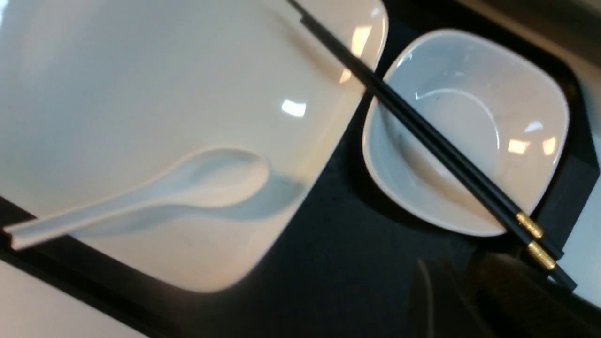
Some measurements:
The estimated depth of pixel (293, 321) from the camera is 298 millimeters.
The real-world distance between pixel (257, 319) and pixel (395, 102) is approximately 177 millimeters.
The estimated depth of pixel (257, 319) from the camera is 295 millimeters.
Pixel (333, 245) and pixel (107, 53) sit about 209 millimeters from each other.
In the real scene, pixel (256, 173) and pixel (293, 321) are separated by 109 millimeters, point to point.
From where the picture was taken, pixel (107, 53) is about 301 millimeters away.
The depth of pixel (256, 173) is 273 millimeters.
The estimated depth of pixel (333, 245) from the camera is 305 millimeters.
